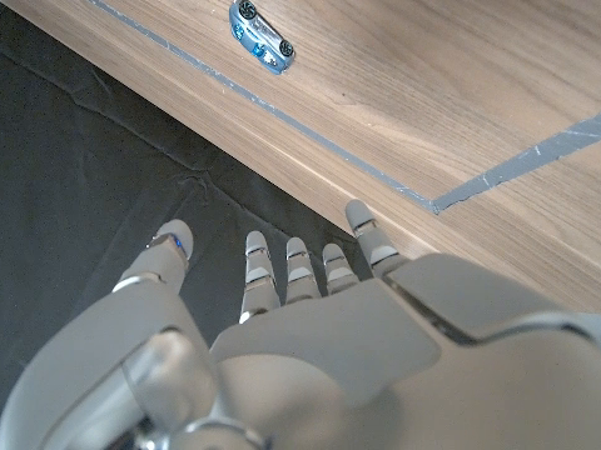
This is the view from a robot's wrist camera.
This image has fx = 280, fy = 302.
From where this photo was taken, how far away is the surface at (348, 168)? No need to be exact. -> ~16 inches.
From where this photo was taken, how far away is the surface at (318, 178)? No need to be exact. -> ~19 inches.
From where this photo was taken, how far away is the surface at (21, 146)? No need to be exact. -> ~25 inches.
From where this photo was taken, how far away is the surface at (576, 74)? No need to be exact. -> ~7 inches.
